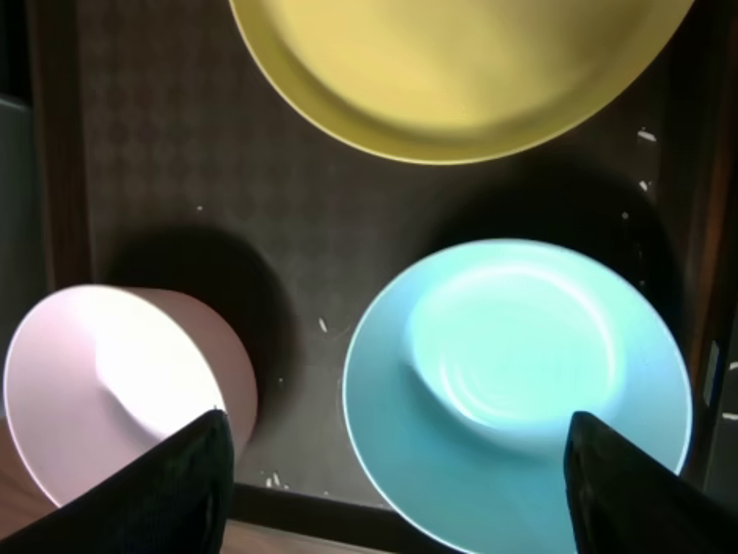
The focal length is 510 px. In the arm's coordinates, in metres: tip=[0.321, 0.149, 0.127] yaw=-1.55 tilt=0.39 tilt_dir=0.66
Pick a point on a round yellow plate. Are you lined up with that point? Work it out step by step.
Round yellow plate: at (445, 76)
Spot straight below the gripper: (465, 315)
Gap right in the image: about -0.010 m
Gap up in the image: about 0.100 m
Image right, in the arm's axes = (cos(yaw), sin(yaw)) = (cos(-1.55), sin(-1.55)) = (0.021, -1.000)
Image up, in the arm's axes = (-sin(yaw), cos(yaw)) = (1.000, 0.021)
Move = gap right * image right + gap up * image up = -0.010 * (0.021, -1.000) + 0.100 * (1.000, 0.021) = (0.100, 0.012) m
Target = tip + move = (0.321, 0.149) + (0.100, 0.012) = (0.421, 0.161) m
Distance to move = sqrt(0.100^2 + 0.012^2) = 0.101 m
Lined up (within 0.02 m)? 0.101 >= 0.02, so no
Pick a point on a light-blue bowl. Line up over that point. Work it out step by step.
Light-blue bowl: at (511, 339)
Spot straight below the gripper: (465, 315)
Gap right in the image: about 0.020 m
Gap up in the image: about -0.009 m
Image right, in the arm's axes = (cos(yaw), sin(yaw)) = (cos(-1.55), sin(-1.55)) = (0.021, -1.000)
Image up, in the arm's axes = (-sin(yaw), cos(yaw)) = (1.000, 0.021)
Move = gap right * image right + gap up * image up = 0.020 * (0.021, -1.000) + (-0.009) * (1.000, 0.021) = (-0.009, -0.020) m
Target = tip + move = (0.321, 0.149) + (-0.009, -0.020) = (0.312, 0.129) m
Distance to move = sqrt((-0.009)^2 + (-0.020)^2) = 0.022 m
Lined up before the move (within 0.02 m)? 0.022 >= 0.02, so no
